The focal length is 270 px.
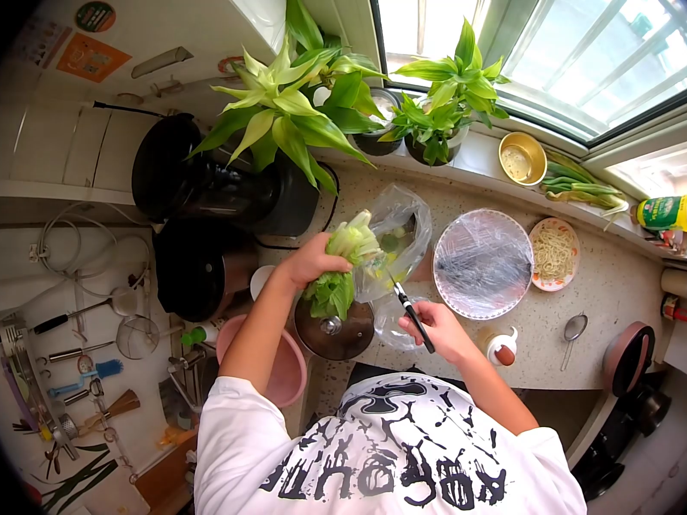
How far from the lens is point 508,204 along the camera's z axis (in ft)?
1.941

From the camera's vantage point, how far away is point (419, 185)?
2.193 ft

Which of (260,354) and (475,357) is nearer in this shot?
(475,357)

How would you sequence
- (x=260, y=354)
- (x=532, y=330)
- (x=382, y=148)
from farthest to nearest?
(x=532, y=330), (x=382, y=148), (x=260, y=354)

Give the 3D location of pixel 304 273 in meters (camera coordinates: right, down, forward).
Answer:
(-0.062, 0.024, 0.414)

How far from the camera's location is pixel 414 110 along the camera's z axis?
0.316 meters

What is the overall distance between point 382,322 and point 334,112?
19.24 inches

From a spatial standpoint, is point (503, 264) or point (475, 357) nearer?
point (475, 357)

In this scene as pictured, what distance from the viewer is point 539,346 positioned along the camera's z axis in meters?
0.603

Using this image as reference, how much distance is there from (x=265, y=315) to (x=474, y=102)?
0.441 m

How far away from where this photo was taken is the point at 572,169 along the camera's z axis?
0.409 m

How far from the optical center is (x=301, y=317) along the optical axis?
26.99 inches

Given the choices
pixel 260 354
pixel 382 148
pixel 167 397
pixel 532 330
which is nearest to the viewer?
pixel 260 354

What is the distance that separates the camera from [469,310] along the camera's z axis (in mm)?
572

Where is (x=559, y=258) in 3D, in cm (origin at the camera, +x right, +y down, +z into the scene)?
(57.3, 0.6, 53.6)

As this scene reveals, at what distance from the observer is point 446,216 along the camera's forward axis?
659 mm

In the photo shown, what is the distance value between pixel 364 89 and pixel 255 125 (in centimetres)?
15.1

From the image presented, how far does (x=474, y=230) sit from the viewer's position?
555 mm

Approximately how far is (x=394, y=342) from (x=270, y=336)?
332 millimetres

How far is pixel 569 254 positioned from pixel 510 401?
1.576ft

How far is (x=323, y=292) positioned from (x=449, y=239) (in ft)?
1.100

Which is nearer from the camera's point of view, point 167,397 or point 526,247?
point 526,247

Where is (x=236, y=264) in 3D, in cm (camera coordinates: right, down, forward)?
(-27.6, 1.9, 64.4)
